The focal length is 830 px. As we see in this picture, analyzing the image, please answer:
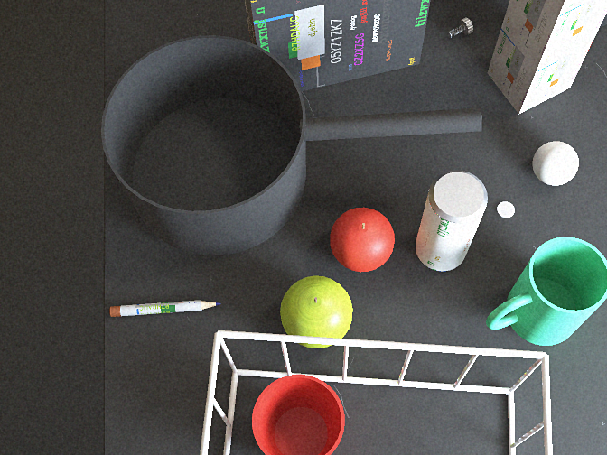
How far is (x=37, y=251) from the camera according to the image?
1757 millimetres

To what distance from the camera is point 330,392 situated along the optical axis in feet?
2.418

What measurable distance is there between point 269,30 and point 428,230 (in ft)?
0.841

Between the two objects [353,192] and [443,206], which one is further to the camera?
[353,192]

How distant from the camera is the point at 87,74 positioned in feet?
6.326

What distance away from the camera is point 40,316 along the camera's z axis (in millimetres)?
1700

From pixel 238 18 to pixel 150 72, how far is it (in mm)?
180

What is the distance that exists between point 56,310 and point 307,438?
3.432 feet

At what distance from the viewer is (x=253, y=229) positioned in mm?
834

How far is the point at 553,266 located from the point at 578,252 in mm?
50

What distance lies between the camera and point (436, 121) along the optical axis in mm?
773

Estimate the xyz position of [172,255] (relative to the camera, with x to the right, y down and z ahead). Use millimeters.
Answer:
(-138, 29, 875)

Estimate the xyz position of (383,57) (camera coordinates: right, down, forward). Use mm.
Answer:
(89, -190, 927)

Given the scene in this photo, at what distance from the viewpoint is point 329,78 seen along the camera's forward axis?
0.938 meters

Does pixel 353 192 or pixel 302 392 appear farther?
pixel 353 192

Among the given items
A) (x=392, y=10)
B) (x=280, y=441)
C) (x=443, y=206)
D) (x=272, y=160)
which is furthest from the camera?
(x=272, y=160)

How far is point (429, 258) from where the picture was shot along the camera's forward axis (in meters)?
0.835
